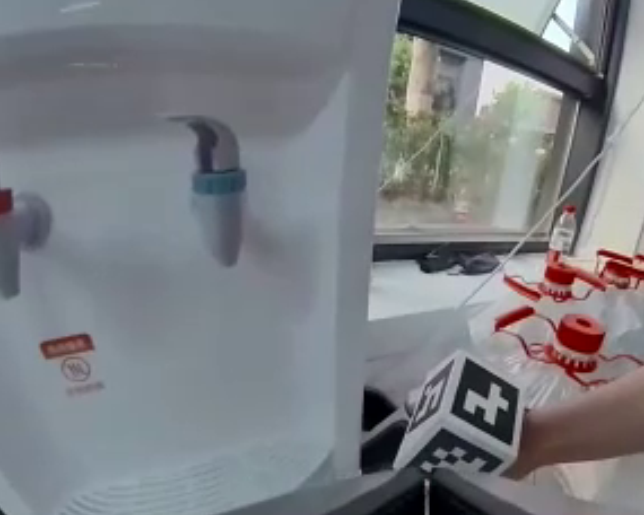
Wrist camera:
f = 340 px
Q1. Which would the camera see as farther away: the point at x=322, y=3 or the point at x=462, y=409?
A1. The point at x=462, y=409 is farther.

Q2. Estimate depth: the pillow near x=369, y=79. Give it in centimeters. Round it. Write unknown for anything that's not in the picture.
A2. unknown

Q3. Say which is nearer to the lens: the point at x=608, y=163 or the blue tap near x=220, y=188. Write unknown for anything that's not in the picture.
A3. Closer: the blue tap near x=220, y=188

